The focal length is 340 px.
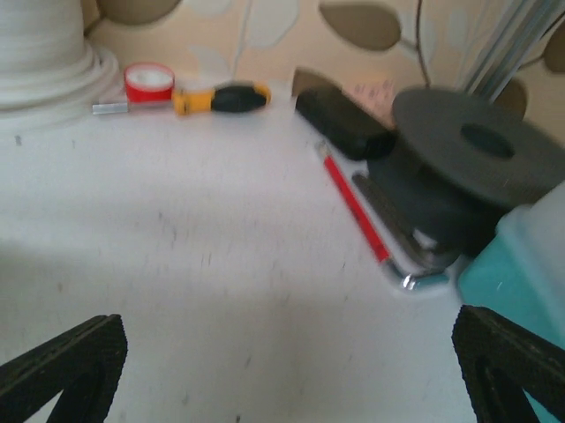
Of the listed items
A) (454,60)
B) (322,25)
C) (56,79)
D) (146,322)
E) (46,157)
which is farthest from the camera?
(454,60)

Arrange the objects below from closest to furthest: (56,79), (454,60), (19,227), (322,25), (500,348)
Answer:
(500,348) < (19,227) < (56,79) < (322,25) < (454,60)

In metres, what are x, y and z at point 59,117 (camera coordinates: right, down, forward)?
(-0.199, -0.084, 0.306)

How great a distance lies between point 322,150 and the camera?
36.6 centimetres

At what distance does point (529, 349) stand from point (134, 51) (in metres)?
0.470

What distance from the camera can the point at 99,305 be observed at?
209mm

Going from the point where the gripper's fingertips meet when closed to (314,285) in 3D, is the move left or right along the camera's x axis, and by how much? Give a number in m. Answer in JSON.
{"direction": "right", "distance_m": 0.025}

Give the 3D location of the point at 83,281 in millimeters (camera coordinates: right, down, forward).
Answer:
(-125, 46, 216)

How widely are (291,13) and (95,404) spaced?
1.389 feet

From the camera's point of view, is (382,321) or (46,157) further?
(46,157)

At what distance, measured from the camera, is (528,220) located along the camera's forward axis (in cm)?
22.5

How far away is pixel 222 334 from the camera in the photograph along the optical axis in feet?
0.696

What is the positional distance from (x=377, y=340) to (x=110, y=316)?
18.8cm

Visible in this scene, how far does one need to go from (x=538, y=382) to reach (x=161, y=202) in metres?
0.257

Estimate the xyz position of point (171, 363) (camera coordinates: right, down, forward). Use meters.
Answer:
(-0.062, 0.088, 0.195)

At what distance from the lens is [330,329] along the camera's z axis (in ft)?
0.749

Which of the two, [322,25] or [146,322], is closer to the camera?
[146,322]

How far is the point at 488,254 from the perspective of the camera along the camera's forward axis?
0.245m

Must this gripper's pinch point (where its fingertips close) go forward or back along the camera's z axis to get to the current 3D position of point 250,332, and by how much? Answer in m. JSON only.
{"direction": "forward", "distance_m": 0.121}

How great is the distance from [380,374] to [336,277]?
0.072m

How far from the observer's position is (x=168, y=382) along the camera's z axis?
0.188m

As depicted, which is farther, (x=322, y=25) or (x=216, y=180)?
(x=322, y=25)

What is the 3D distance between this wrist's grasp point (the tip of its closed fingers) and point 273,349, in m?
0.129

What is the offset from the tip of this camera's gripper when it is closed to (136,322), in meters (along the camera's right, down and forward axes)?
(-0.088, 0.035, 0.111)

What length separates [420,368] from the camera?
0.729 feet

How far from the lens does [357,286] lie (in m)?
0.257
